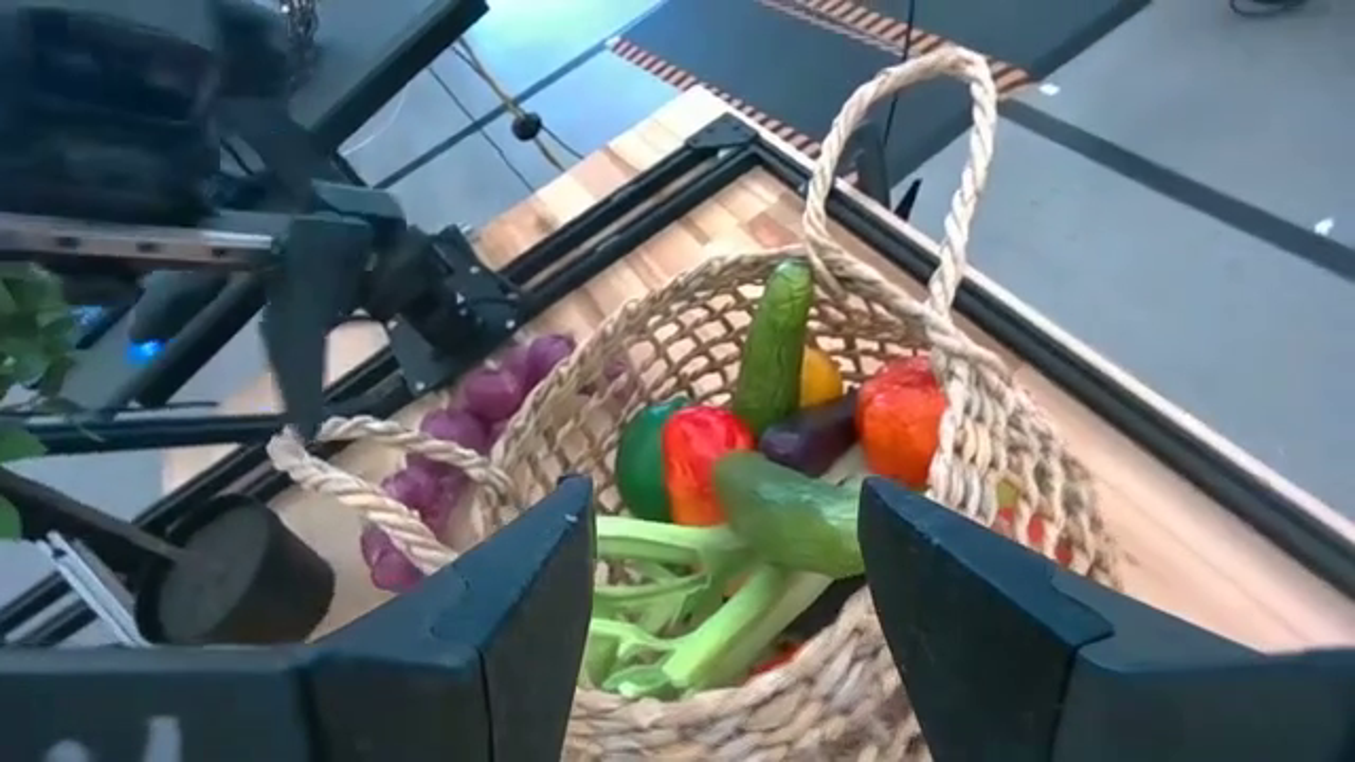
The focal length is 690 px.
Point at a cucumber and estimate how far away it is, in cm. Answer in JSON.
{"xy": [765, 403], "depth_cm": 41.1}
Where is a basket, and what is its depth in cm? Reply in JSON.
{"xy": [820, 710], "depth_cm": 22.7}
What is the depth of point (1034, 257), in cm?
149.8
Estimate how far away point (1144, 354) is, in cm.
129.5
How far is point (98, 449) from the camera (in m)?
0.557
